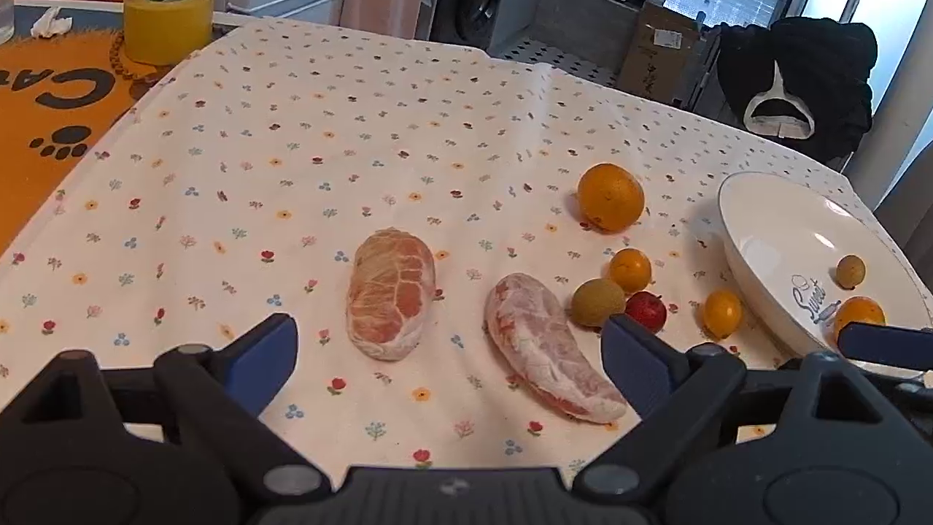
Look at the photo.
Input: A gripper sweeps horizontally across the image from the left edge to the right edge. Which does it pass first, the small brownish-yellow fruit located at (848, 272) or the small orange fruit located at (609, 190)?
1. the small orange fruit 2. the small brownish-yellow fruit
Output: 1
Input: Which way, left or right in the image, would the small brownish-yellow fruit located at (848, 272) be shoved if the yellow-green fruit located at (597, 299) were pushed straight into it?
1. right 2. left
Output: 1
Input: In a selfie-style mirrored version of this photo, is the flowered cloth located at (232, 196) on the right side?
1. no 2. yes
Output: 2
